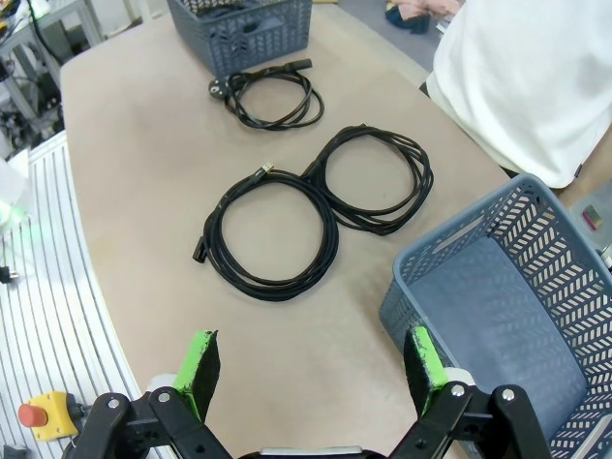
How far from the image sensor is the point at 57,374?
0.464 m

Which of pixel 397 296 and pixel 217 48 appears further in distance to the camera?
pixel 217 48

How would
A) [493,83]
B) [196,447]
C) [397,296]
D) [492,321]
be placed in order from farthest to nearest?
[493,83]
[492,321]
[397,296]
[196,447]

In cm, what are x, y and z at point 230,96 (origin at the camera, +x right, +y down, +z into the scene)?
(-12.5, -22.2, 54.7)

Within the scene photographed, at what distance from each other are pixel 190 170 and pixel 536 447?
50.1 cm

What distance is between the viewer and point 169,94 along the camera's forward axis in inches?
22.48

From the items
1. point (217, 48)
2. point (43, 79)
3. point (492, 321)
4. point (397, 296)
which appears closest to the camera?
point (397, 296)

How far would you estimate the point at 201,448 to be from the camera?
7.3 cm

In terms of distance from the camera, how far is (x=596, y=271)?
11.39 inches

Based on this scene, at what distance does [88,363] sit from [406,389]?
494 millimetres

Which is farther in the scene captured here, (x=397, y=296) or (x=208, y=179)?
(x=208, y=179)

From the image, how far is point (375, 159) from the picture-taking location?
1.632 ft

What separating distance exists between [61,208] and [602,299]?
915 millimetres

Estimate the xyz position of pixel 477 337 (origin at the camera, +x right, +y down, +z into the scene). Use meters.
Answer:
(0.207, 0.129, 0.373)

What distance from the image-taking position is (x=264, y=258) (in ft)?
1.387

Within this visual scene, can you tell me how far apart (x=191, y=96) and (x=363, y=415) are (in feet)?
1.838

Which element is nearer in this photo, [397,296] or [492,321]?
[397,296]

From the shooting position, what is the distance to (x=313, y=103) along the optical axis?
0.555 m

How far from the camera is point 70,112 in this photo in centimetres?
56.2

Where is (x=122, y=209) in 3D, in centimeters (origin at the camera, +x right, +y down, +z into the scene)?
(-26.3, -3.0, 45.6)

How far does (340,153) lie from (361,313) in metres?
0.235

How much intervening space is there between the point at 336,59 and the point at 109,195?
47.2 centimetres

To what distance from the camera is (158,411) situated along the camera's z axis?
0.272 feet
